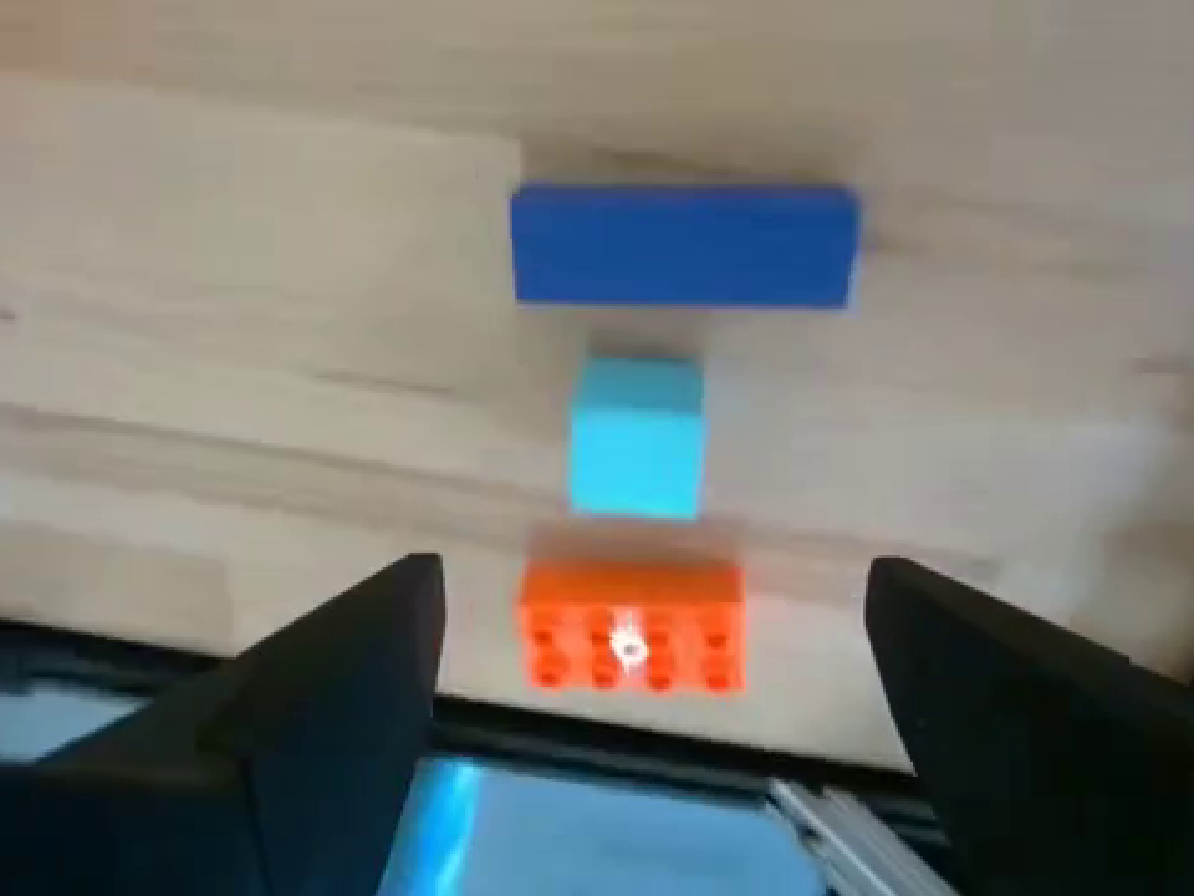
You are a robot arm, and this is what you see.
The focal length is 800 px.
For grasp planning: is the width of the mint block at pixel (638, 436) more than 2 in?
Answer:
no
To be placed on the orange-red block at pixel (628, 620), does the mint block at pixel (638, 436) have to go down or up in the frame?
Answer:
down
If the robot picked up the mint block at pixel (638, 436), which way would it have to carry it in the image to reach the purple block at pixel (685, 245), down or up?
Answer:
up
